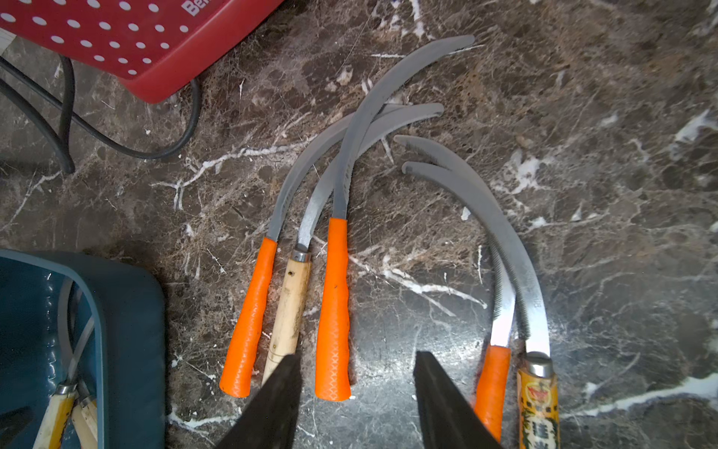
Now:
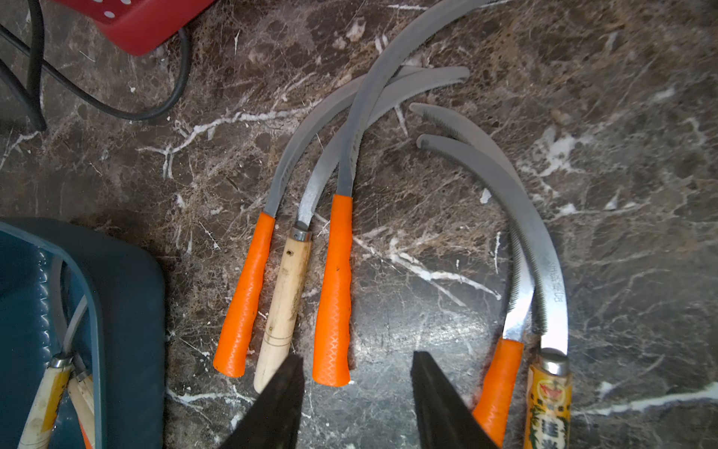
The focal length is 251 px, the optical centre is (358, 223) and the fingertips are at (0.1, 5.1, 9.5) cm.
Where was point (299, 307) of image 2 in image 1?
[301, 325]
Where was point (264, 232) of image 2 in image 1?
[267, 255]
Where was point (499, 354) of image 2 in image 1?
[488, 360]
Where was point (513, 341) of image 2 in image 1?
[500, 347]
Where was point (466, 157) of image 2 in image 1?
[446, 180]
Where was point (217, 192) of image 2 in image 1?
[223, 220]
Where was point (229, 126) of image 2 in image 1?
[235, 161]
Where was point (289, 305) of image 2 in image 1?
[291, 323]
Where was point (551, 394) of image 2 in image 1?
[538, 396]
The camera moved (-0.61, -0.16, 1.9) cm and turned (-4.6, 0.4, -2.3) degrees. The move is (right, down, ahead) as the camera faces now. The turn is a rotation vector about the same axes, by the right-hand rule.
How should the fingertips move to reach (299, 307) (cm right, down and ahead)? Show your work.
Same point in image 1: (301, 325)
Lens distortion: small
Without the rotation = (301, 325) rotated by (4.6, -0.4, 2.3) degrees = (297, 300)
Shift in y = 300 - 307 = -7 px, too small to triangulate
Depth ≈ 22.9 cm
Right of the camera ≈ -5.3 cm
Down from the camera ≈ 7.2 cm
Offset = (right, down, depth) - fingertips = (-5.3, 7.2, 22.9) - (0.1, 5.1, 9.5) = (-5.4, 2.1, 13.4) cm
Would the fingertips close on that exact spot? no
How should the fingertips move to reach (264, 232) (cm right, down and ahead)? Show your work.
Same point in image 1: (267, 255)
Lens distortion: small
Without the rotation = (267, 255) rotated by (4.6, -0.4, 2.3) degrees = (265, 231)
Shift in x = 265 - 264 = 1 px, too small to triangulate
Depth ≈ 22.0 cm
Right of the camera = (x - centre x) · depth / focal length = (264 - 358) · 22.0 / 251 = -8.2 cm
Down from the camera = (y - centre y) · depth / focal length = (232 - 223) · 22.0 / 251 = 0.8 cm
Offset = (right, down, depth) - fingertips = (-8.2, 0.8, 22.0) - (0.1, 5.1, 9.5) = (-8.3, -4.3, 12.5) cm
Would the fingertips close on that exact spot? no
